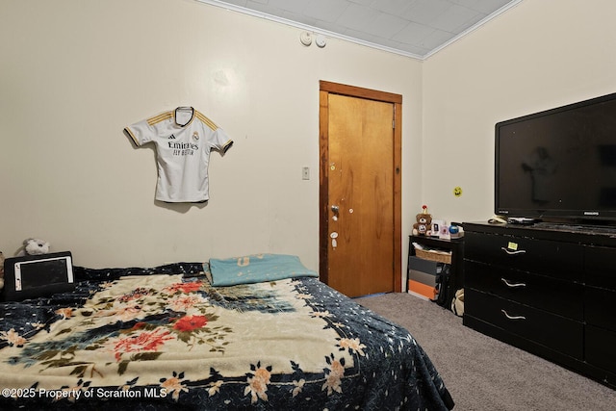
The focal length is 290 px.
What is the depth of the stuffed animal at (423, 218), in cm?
310.9
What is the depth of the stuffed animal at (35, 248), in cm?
182.1
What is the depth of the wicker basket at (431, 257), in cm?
281.6
